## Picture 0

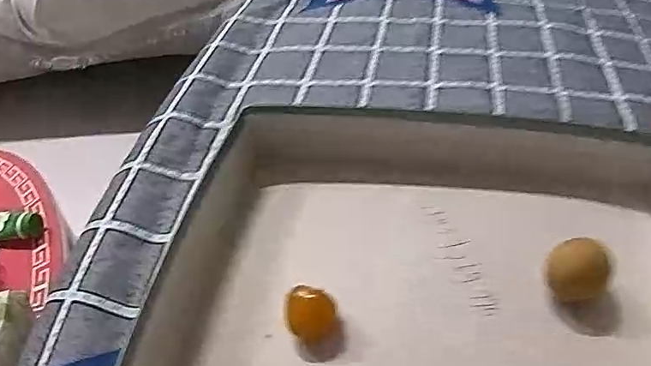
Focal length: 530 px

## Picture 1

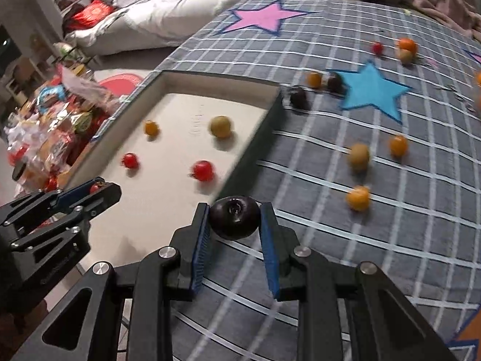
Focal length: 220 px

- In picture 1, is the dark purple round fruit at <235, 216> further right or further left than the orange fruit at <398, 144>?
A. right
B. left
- B
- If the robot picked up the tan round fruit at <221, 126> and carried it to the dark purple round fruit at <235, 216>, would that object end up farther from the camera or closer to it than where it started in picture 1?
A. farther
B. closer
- B
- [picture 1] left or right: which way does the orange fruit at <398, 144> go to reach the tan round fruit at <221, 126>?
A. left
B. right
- A
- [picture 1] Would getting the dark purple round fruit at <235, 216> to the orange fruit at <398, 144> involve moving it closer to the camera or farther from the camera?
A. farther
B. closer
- A
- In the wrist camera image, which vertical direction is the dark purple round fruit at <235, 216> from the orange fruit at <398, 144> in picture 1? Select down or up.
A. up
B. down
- B
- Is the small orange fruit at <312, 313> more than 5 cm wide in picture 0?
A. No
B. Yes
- A
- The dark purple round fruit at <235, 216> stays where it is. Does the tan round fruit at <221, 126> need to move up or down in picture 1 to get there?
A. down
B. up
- A
